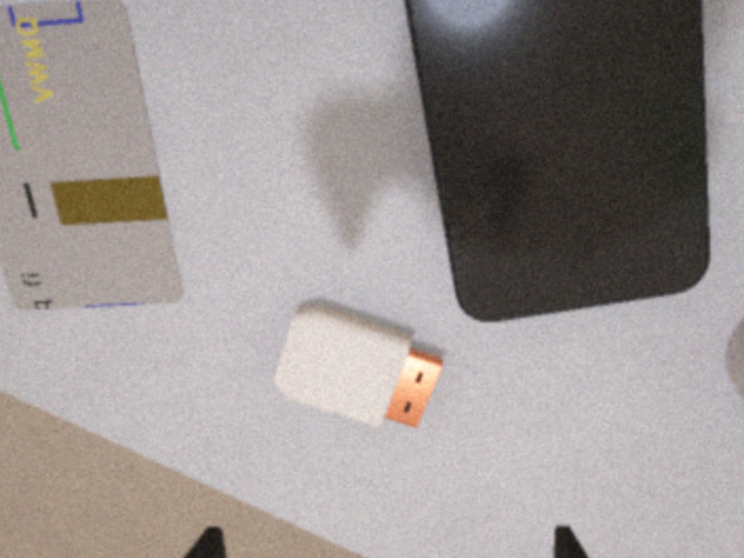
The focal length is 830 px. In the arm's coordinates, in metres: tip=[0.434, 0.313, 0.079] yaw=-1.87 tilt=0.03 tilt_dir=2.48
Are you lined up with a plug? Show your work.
Plug: pixel (355, 369)
Going straight down, the gripper lands at: (411, 317)
Gap right in the picture ≈ -0.018 m
Gap up in the picture ≈ -0.014 m
Picture right, in the arm's axes = (cos(yaw), sin(yaw)) = (cos(-1.87), sin(-1.87)) = (-0.295, -0.956)
Picture up, in the arm's axes = (-sin(yaw), cos(yaw)) = (0.956, -0.295)
Move = gap right · picture right + gap up · picture up = -0.018 · (-0.295, -0.956) + (-0.014) · (0.956, -0.295) = (-0.008, 0.021) m
New position = tip + move = (0.434, 0.313) + (-0.008, 0.021) = (0.426, 0.334) m
Distance to move = √((-0.008)² + 0.021²) = 0.022 m
Lined up (within 0.02 m)? 0.022 ≥ 0.02, so no
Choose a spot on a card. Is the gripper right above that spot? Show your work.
Card: pixel (62, 152)
Going straight down, the gripper lands at: (411, 317)
Gap right in the picture ≈ -0.098 m
Gap up in the picture ≈ 0.052 m
Picture right, in the arm's axes = (cos(yaw), sin(yaw)) = (cos(-1.87), sin(-1.87)) = (-0.295, -0.956)
Picture up, in the arm's axes = (-sin(yaw), cos(yaw)) = (0.956, -0.295)
Move = gap right · picture right + gap up · picture up = -0.098 · (-0.295, -0.956) + 0.052 · (0.956, -0.295) = (0.079, 0.078) m
New position = tip + move = (0.434, 0.313) + (0.079, 0.078) = (0.513, 0.391) m
Distance to move = √(0.079² + 0.078²) = 0.111 m
Lined up (within 0.02 m)? 0.111 ≥ 0.02, so no
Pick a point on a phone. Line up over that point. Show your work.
Phone: pixel (559, 72)
Going straight down, the gripper lands at: (411, 317)
Gap right in the picture ≈ 0.041 m
Gap up in the picture ≈ 0.071 m
Picture right, in the arm's axes = (cos(yaw), sin(yaw)) = (cos(-1.87), sin(-1.87)) = (-0.295, -0.956)
Picture up, in the arm's axes = (-sin(yaw), cos(yaw)) = (0.956, -0.295)
Move = gap right · picture right + gap up · picture up = 0.041 · (-0.295, -0.956) + 0.071 · (0.956, -0.295) = (0.056, -0.060) m
New position = tip + move = (0.434, 0.313) + (0.056, -0.060) = (0.490, 0.253) m
Distance to move = √(0.056² + (-0.060)²) = 0.082 m
Lined up before moving (within 0.02 m)? 0.082 ≥ 0.02, so no
